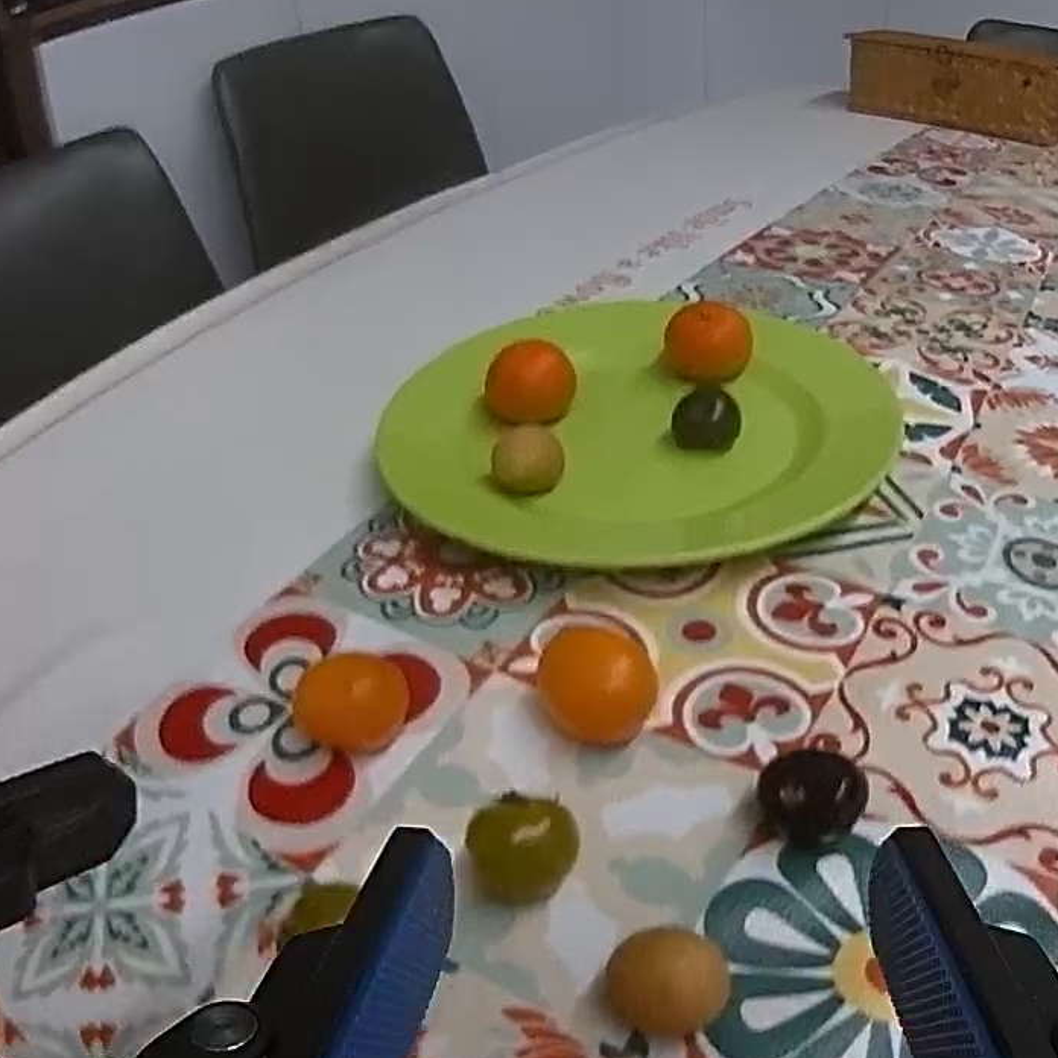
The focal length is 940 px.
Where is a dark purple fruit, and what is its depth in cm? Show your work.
Location: (812, 792)
Endpoints: (757, 795), (867, 795)
Apparent span = 867 - 757 = 110 px
True span ~ 2.8 cm
Depth = focal length * true span / apparent span = 940 * 2.8 / 110 = 23.9 cm
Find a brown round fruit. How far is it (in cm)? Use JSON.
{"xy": [668, 984], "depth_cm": 19.2}
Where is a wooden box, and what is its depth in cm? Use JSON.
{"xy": [931, 78], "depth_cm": 91.9}
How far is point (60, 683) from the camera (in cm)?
29.5
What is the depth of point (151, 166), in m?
0.814
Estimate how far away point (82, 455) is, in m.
0.427
